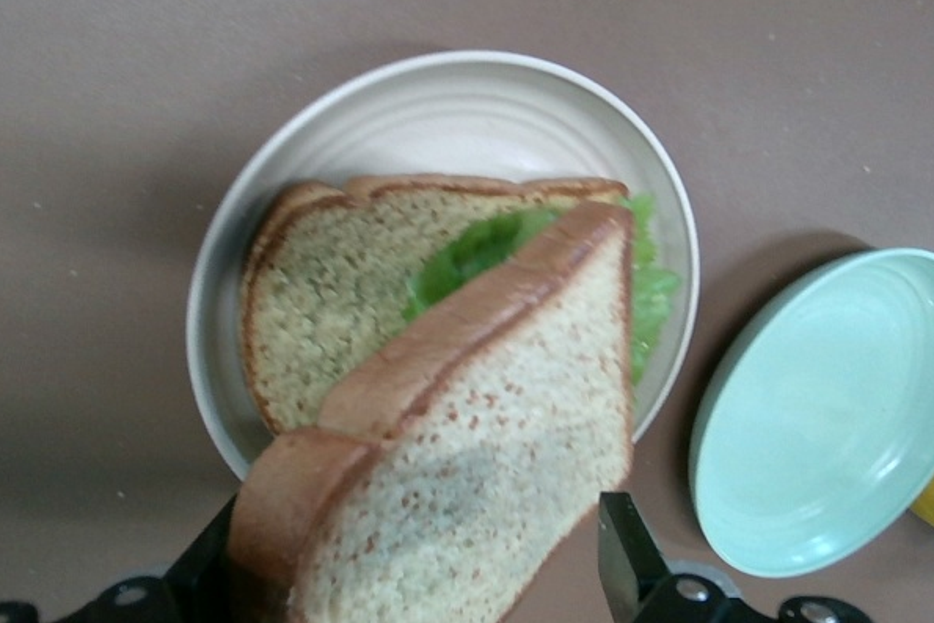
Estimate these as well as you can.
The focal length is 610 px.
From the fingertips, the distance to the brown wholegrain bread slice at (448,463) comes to 30 mm.
